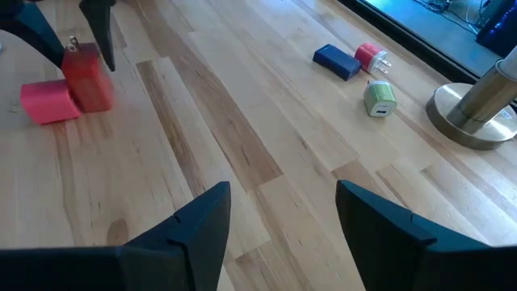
1. How much should the claw move across and up or down to aim at the blue block near <331, 57> in millimeters? Roughly is fine. Positive means right and up.
84, 41
2. Along the line the hand is pointing, how far ahead of the fingertips does the blue block near <331, 57> lie in millimeters? Roughly is fine.
293
